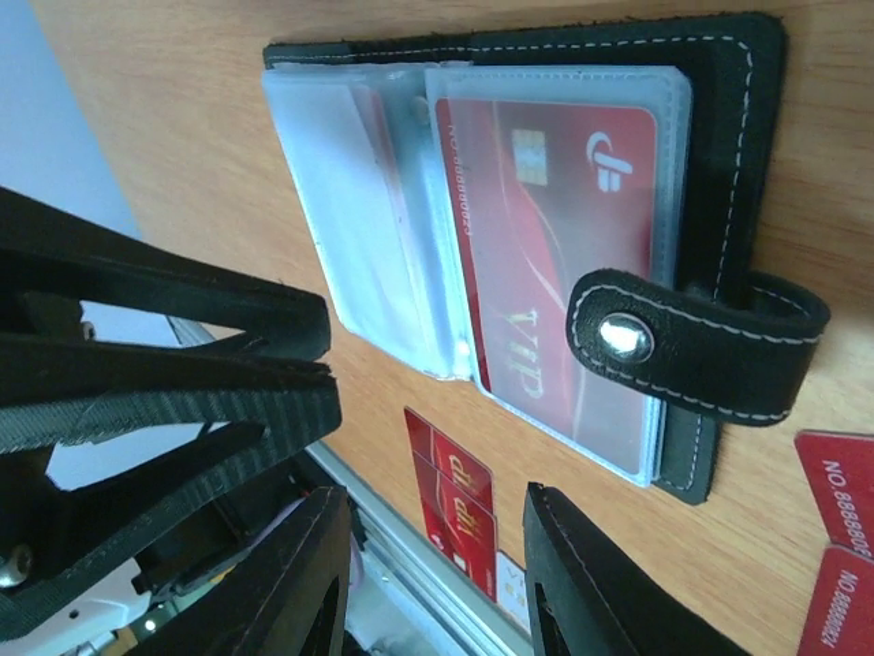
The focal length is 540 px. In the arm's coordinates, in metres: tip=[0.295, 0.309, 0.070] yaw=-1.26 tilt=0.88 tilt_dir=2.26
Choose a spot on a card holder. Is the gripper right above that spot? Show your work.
Card holder: at (729, 55)
Spot straight below the gripper: (605, 376)
Gap right in the image ≈ 0.002 m
Gap up in the image ≈ 0.066 m
Image right, in the arm's axes = (cos(yaw), sin(yaw)) = (cos(-1.26), sin(-1.26)) = (0.306, -0.952)
Image up, in the arm's axes = (-sin(yaw), cos(yaw)) = (0.952, 0.306)
Move = gap right × image right + gap up × image up = 0.002 × (0.306, -0.952) + 0.066 × (0.952, 0.306) = (0.063, 0.018) m
New position = tip + move = (0.295, 0.309) + (0.063, 0.018) = (0.358, 0.327) m
Distance to move = √(0.063² + 0.018²) = 0.066 m
Lined up (within 0.02 m)? 0.066 ≥ 0.02, so no
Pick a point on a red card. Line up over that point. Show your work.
Red card: at (839, 461)
Spot straight below the gripper: (605, 376)
Gap right in the image ≈ 0.043 m
Gap up in the image ≈ 0.004 m
Image right, in the arm's axes = (cos(yaw), sin(yaw)) = (cos(-1.26), sin(-1.26)) = (0.306, -0.952)
Image up, in the arm's axes = (-sin(yaw), cos(yaw)) = (0.952, 0.306)
Move = gap right × image right + gap up × image up = 0.043 × (0.306, -0.952) + 0.004 × (0.952, 0.306) = (0.017, -0.040) m
New position = tip + move = (0.295, 0.309) + (0.017, -0.040) = (0.312, 0.269) m
Distance to move = √(0.017² + (-0.040)²) = 0.043 m
Already lined up (within 0.02 m)? 0.043 ≥ 0.02, so no
